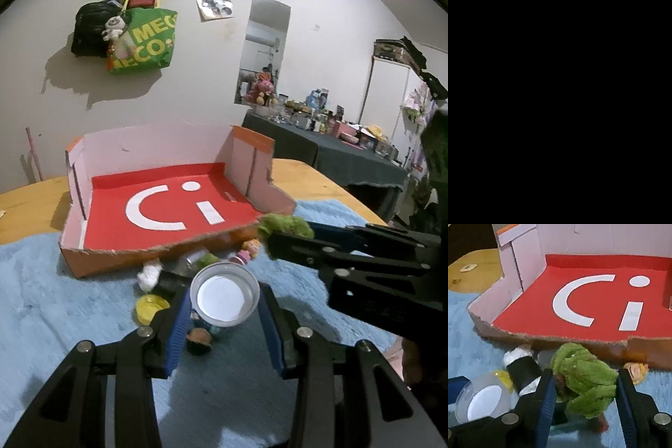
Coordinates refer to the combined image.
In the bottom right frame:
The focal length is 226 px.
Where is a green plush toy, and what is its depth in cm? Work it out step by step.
Position in the image: (586, 381)
Endpoints: (550, 361), (609, 405)
Size in pixels = √((609 - 550)² + (405 - 361)²) = 74 px
True size ≈ 3.8 cm
Distance from the camera = focal length · true size / size in pixels = 226 · 3.8 / 74 = 11.6 cm
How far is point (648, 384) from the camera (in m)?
0.203
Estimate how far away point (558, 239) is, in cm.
38.7
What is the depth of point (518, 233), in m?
0.334
